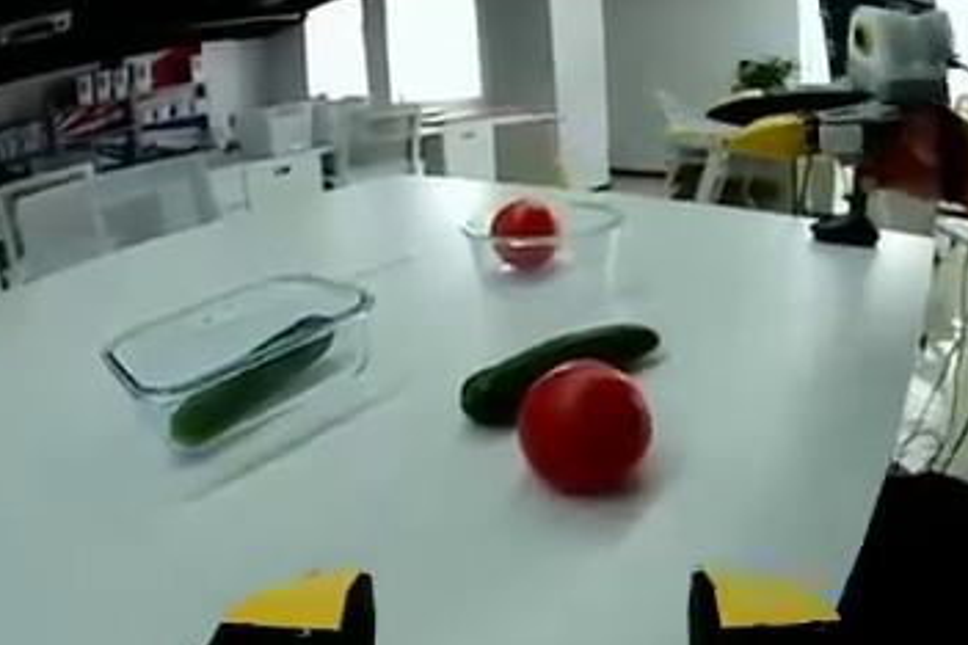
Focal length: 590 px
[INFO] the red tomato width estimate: 69 mm.
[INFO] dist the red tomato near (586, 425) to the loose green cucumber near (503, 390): 90 mm.
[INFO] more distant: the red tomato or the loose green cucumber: The loose green cucumber.
